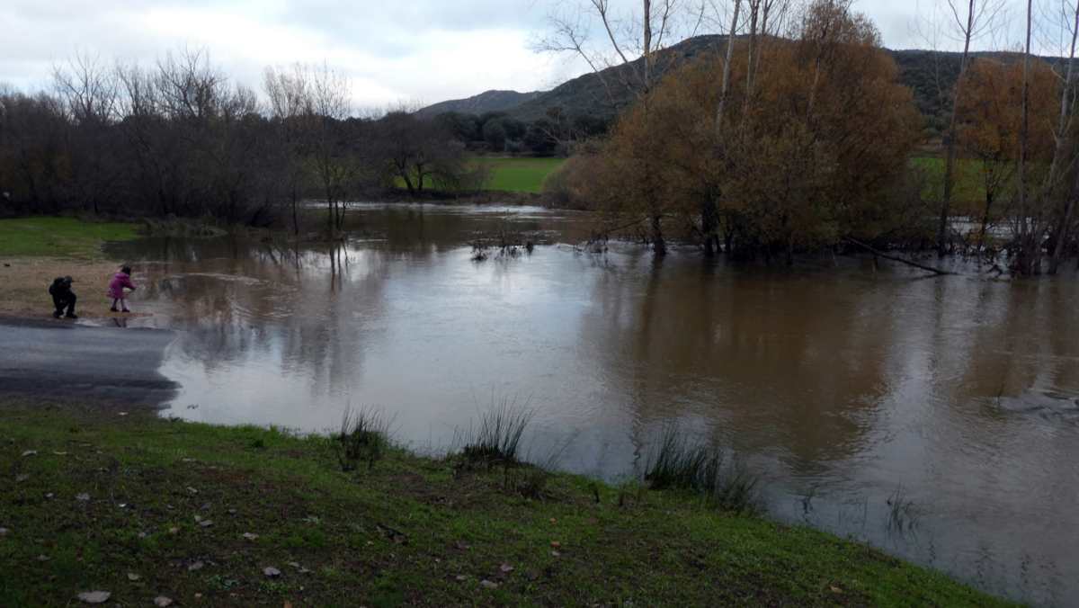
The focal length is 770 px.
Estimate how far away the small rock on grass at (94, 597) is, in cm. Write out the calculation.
Opposite edges: (77, 597), (110, 597)
Actual span ≈ 19.9 cm
Apparent span = 110 - 77 = 33 px
Depth = focal length * actual span / apparent span = 770 * 19.9 / 33 = 464.3 cm
